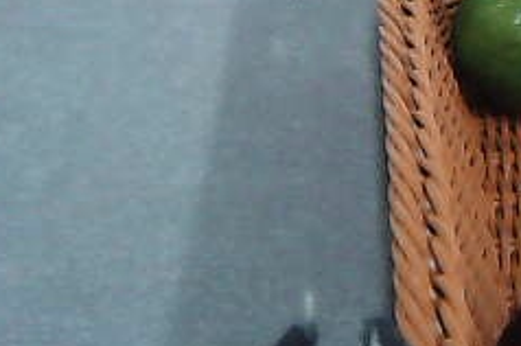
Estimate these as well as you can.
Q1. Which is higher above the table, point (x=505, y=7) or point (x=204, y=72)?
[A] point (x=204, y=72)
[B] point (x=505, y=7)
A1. B

